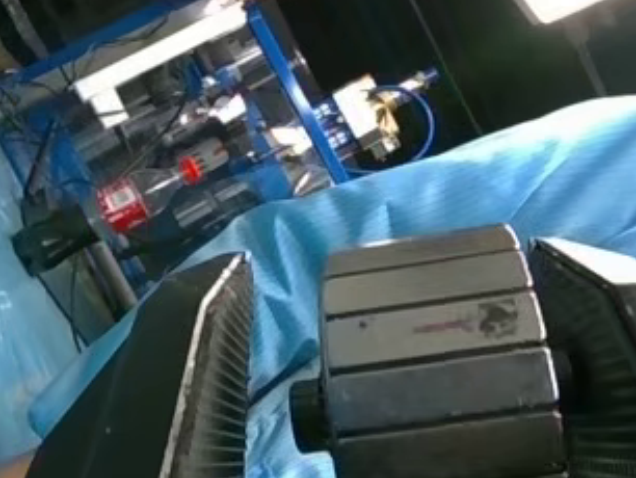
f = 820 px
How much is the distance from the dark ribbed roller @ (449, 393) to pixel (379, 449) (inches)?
0.4 in
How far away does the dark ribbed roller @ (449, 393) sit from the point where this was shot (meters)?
0.087 m.
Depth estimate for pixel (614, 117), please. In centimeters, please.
Close to 64.0 cm.
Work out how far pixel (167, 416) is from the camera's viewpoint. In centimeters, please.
About 7.1 cm.
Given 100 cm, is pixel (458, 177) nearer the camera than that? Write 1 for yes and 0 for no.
1
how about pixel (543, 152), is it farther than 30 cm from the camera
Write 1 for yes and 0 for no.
1
